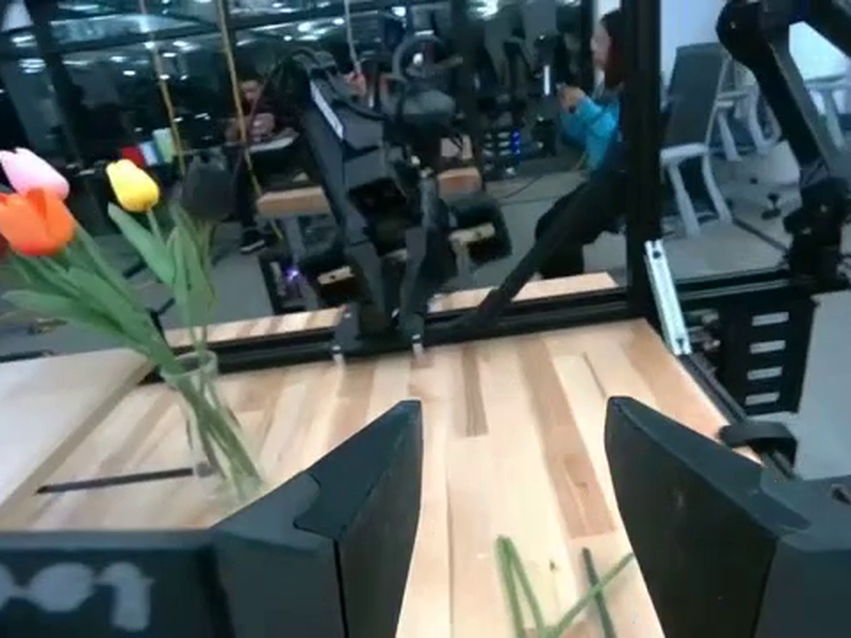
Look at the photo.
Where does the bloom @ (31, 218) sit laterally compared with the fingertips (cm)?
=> Left: 28.6 cm
